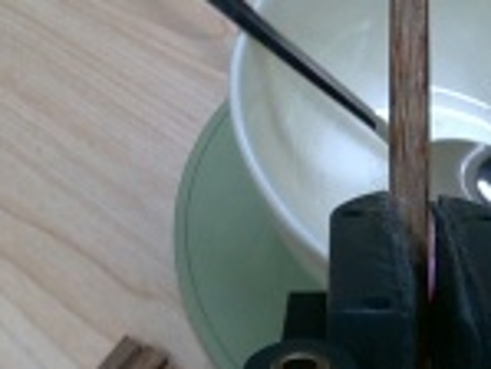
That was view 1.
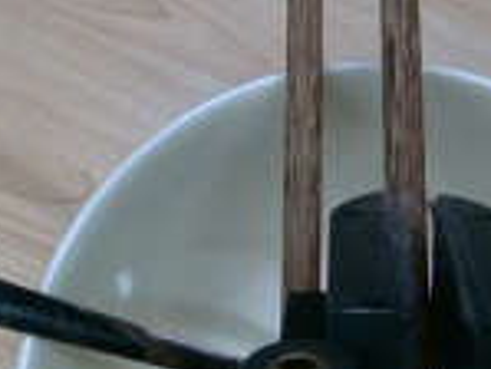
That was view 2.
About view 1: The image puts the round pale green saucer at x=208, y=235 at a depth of 227 millimeters.
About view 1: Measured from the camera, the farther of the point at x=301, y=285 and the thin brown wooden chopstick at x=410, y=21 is the point at x=301, y=285.
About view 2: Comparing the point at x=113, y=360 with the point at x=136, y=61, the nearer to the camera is the point at x=113, y=360.
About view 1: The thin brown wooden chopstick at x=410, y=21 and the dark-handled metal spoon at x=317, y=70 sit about 77 millimeters from each other.
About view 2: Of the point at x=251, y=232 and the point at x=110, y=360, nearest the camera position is the point at x=110, y=360.
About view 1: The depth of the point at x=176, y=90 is 261 millimeters.
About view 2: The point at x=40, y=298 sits 125 millimeters from the camera.
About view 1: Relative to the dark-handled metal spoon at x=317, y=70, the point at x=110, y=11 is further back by 93 millimeters.
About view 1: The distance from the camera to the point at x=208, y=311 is 213 millimeters.
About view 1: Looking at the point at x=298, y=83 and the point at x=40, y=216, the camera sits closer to the point at x=298, y=83.
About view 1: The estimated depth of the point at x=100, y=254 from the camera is 230 millimeters.
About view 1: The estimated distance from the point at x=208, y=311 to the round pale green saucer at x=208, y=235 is 25 millimeters.
